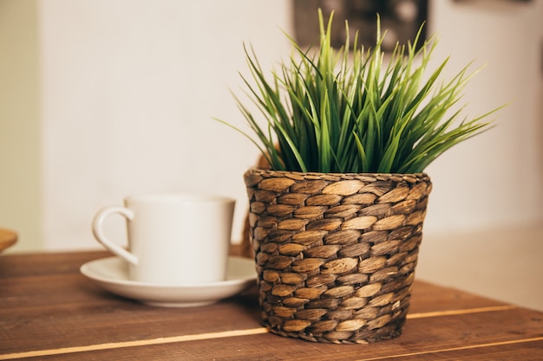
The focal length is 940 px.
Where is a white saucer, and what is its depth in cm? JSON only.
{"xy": [170, 294], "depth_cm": 78.7}
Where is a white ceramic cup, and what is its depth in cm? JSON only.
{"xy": [172, 237], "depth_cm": 80.6}
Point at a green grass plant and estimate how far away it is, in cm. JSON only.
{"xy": [356, 109], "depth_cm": 73.8}
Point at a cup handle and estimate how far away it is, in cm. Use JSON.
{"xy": [105, 239], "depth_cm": 82.1}
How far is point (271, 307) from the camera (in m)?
0.740
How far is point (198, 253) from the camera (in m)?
0.816
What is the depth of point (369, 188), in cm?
70.1
